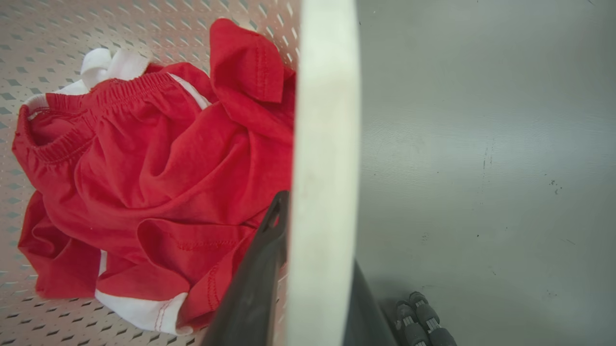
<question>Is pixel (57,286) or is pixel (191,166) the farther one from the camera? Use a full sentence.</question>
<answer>Of pixel (57,286) and pixel (191,166), the more distant from the viewpoint is pixel (57,286).</answer>
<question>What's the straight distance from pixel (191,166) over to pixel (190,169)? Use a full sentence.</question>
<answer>Pixel (191,166) and pixel (190,169) are 0.2 cm apart.</answer>
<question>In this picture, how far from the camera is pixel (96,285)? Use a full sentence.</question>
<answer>The distance between the lens and pixel (96,285) is 17.1 cm.</answer>
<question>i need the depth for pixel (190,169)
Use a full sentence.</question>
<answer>The estimated depth of pixel (190,169) from the camera is 14.2 cm.</answer>
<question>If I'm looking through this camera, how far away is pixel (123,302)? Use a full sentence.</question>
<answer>The camera sees pixel (123,302) at a depth of 14.7 cm.</answer>
